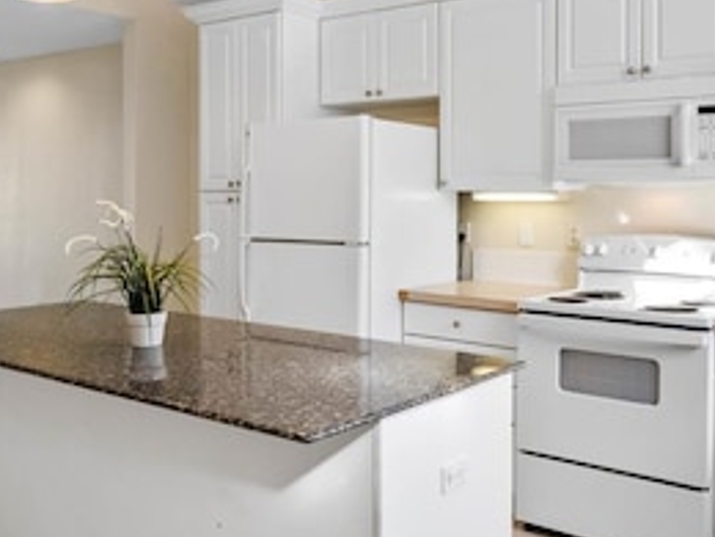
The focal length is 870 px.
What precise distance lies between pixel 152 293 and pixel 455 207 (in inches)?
77.9

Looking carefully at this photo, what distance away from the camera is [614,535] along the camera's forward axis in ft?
10.6

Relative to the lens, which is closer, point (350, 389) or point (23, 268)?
point (350, 389)

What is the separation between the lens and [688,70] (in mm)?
3231

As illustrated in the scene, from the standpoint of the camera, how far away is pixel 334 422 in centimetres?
181

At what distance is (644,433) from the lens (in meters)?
3.13

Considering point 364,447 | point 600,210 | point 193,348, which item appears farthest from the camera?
point 600,210

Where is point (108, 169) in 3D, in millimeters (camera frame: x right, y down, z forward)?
(-1870, -762, 6574)

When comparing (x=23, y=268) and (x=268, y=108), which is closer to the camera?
(x=268, y=108)

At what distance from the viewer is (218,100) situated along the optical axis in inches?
179

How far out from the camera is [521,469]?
137 inches

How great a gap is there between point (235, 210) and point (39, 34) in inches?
88.6

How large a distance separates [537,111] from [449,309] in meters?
0.92

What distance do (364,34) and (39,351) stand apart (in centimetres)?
233

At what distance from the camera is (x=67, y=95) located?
6828 mm

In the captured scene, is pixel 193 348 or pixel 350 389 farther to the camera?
pixel 193 348

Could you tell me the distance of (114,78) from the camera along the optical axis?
6509 mm

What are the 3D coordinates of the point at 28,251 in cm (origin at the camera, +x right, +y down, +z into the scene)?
(-268, -15, 720)

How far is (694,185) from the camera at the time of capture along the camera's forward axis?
11.1ft

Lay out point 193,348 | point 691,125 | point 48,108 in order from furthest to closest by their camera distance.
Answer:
point 48,108 → point 691,125 → point 193,348

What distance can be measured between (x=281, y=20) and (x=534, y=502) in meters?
2.53

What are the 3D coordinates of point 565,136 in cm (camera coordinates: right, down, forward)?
(86, -55, 353)

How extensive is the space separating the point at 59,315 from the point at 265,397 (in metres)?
1.59
